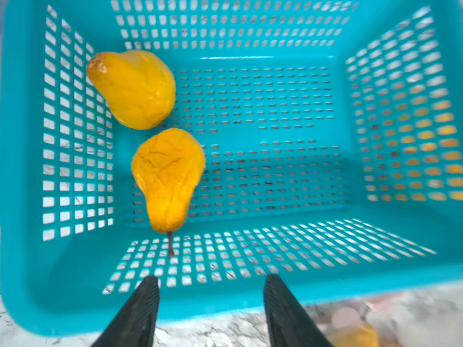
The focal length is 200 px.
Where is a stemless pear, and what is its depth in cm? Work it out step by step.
Pixel: (134, 91)
Edge pixels: (107, 103), (164, 64)
Span in pixels = √((164 − 107)² + (103 − 64)²) = 69 px
True span ≈ 6.7 cm
Distance = focal length × true span / span in pixels = 200 × 6.7 / 69 = 19.4 cm
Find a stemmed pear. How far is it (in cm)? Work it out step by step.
Pixel: (169, 172)
Edge pixels: (134, 178), (190, 198)
Span in pixels = √((190 − 134)² + (198 − 178)²) = 59 px
True span ≈ 5.2 cm
Distance = focal length × true span / span in pixels = 200 × 5.2 / 59 = 17.6 cm
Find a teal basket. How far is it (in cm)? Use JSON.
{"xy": [16, 172], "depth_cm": 12.2}
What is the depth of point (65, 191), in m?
0.156
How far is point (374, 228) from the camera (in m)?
0.202
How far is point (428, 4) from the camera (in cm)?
18.4
